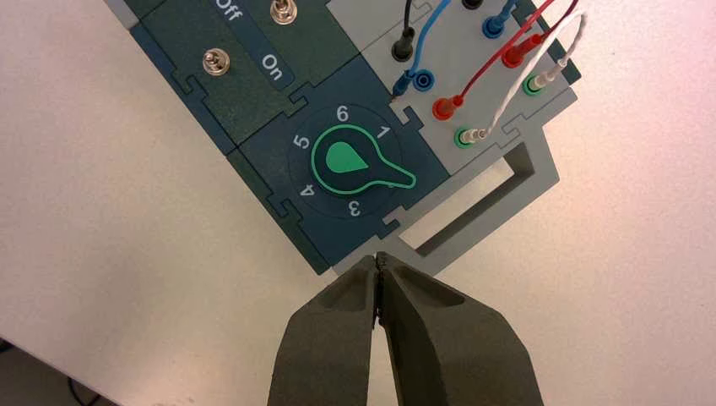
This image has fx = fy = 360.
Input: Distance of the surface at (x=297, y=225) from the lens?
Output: 9.3 in
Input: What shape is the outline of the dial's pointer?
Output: Like a teardrop
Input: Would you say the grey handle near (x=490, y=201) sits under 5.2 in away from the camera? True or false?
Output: False
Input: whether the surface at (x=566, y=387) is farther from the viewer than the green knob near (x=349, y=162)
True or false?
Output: True
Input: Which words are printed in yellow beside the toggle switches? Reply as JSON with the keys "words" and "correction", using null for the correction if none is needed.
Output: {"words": ["Off", "On"], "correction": "The words are printed in white, not yellow."}
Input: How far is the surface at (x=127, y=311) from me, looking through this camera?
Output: 12.7 in
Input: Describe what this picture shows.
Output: A gripper points at a task board on a pale surface, with a numbered rotary dial, toggle switches, colored cables plugged into sockets and a carrying handle.
